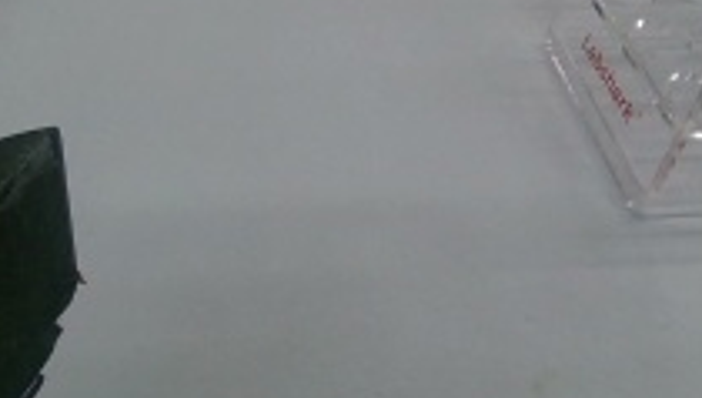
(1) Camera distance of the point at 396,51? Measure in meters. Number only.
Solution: 0.250
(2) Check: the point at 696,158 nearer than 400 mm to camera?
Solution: yes
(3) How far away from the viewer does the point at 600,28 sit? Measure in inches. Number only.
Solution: 9.8
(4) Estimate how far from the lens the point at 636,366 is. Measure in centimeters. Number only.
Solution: 17.9
